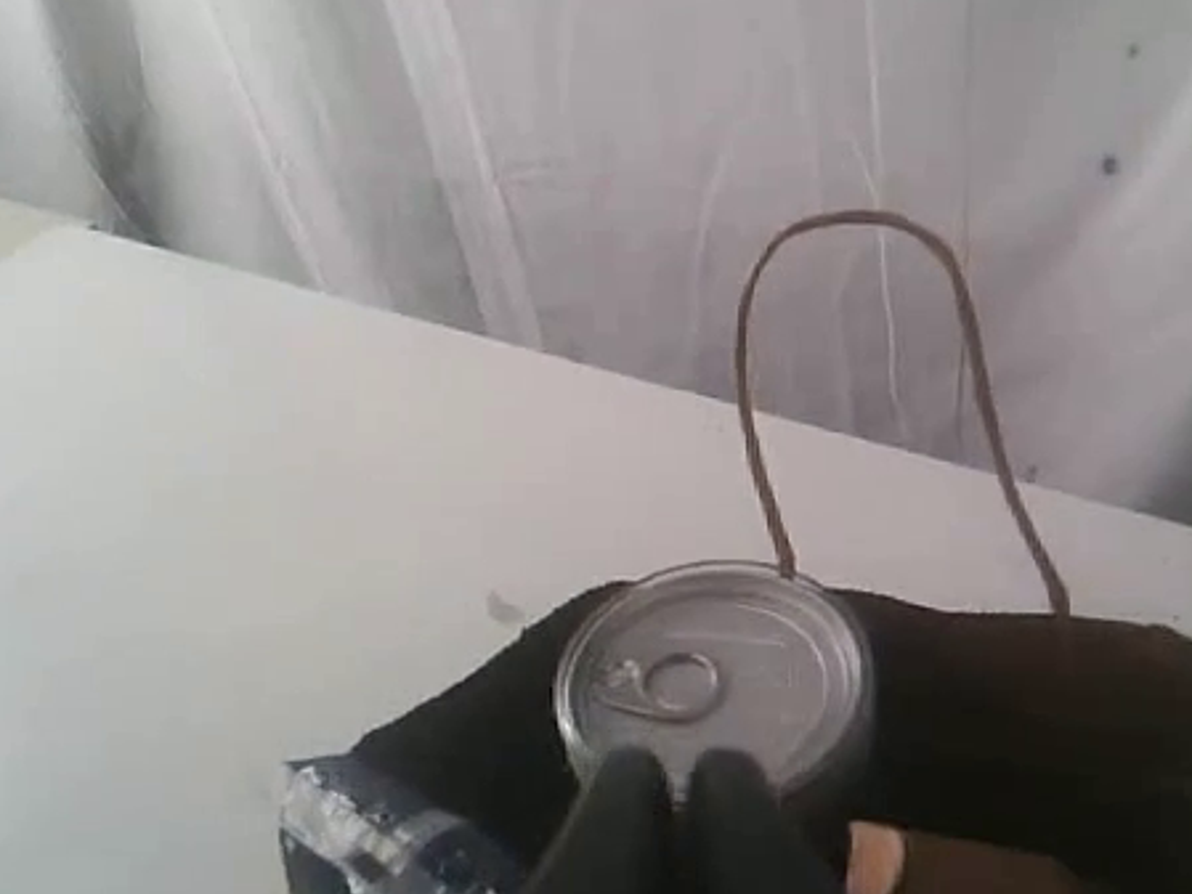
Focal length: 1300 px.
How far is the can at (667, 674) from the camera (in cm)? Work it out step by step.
Actual size ≈ 7.6 cm
Endpoints: (556, 672), (874, 680)
Apparent size = sqrt((874 - 556)^2 + (680 - 672)^2) = 318 px
Depth = focal length * actual size / apparent size = 1300 * 7.6 / 318 = 31.1 cm
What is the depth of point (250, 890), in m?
0.614
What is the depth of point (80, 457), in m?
0.896
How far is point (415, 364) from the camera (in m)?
0.933
